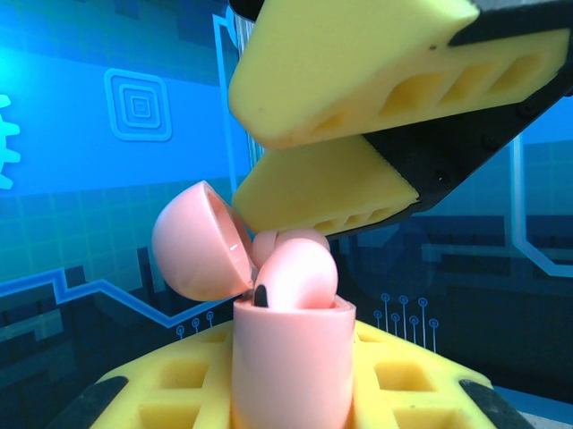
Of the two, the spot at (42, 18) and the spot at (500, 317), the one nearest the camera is the spot at (42, 18).
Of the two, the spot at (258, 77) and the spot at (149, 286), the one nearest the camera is the spot at (258, 77).
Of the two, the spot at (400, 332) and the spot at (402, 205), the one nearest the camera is the spot at (402, 205).
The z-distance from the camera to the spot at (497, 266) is 57.3 centimeters.
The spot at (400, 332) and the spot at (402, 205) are 64.3 centimeters apart.
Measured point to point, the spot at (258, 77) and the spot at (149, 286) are 60.8 centimeters apart.
